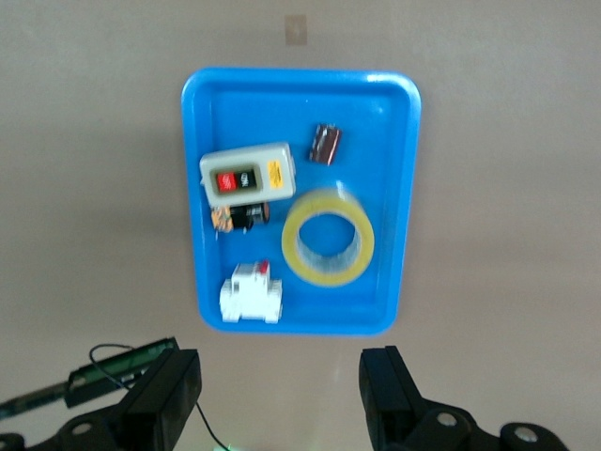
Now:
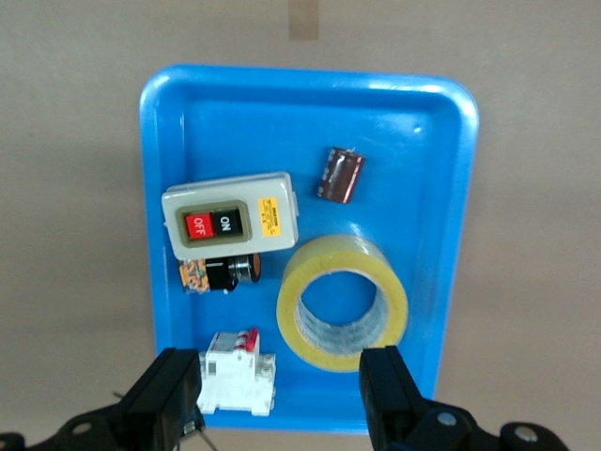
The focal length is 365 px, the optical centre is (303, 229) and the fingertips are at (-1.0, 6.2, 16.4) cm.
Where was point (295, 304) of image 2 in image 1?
[294, 237]
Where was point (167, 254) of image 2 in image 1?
[202, 203]
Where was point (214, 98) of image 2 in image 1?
[233, 89]
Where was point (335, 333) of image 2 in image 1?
[325, 261]
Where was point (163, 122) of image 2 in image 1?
[198, 109]
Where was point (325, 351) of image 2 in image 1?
[317, 272]
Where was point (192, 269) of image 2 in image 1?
[221, 214]
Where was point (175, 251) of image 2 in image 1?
[209, 201]
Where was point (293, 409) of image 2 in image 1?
[296, 317]
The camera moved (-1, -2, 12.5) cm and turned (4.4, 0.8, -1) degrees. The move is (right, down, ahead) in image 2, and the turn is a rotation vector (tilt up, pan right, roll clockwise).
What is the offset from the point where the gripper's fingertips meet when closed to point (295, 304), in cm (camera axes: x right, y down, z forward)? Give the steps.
In image 1: (294, 237)
Lens distortion: small
With the camera's turn undone = (294, 237) rotated by (-4.4, -0.8, 1) degrees = (288, 265)
Shift in y = 265 - 304 = -39 px
Pixels from centre = 265 - 229 = 36 px
Depth = (focal length * move down - pixels from centre * move ahead) / shift = (365 * (-2) - 36 * 12.5) / (-39) = (-730 - 450) / (-39) = -1180 / (-39) = 30.3 cm
Right of the camera = (x - centre x) * depth / focal length = (295 - 303) * 30.3 / 365 = -0.7 cm
Down from the camera = (y - centre y) * depth / focal length = (304 - 229) * 30.3 / 365 = 6.2 cm
Offset = (right, down, depth) - fingertips = (-0.7, 6.2, 30.3) - (-1.0, 6.2, 16.4) = (0.3, 0.0, 13.9) cm
Would closing now pinch that exact spot? no
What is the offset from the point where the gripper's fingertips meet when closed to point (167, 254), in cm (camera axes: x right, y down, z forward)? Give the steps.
In image 1: (202, 203)
Lens distortion: small
With the camera's turn undone = (202, 203) rotated by (-4.4, -0.8, 1) degrees = (197, 229)
Shift in x = 197 - 167 = 30 px
Pixels from centre = 197 - 303 = -106 px
Depth = (focal length * move right - pixels from centre * move ahead) / shift = (365 * (-1) - (-106) * 12.5) / 30 = (-365 - (-1325)) / 30 = 960 / 30 = 32.0 cm
Right of the camera = (x - centre x) * depth / focal length = (167 - 303) * 32.0 / 365 = -11.9 cm
Down from the camera = (y - centre y) * depth / focal length = (254 - 229) * 32.0 / 365 = 2.2 cm
Offset = (right, down, depth) - fingertips = (-11.9, 2.2, 32.0) - (-1.0, 6.2, 16.4) = (-10.9, -4.0, 15.6) cm
Would closing now pinch that exact spot? no
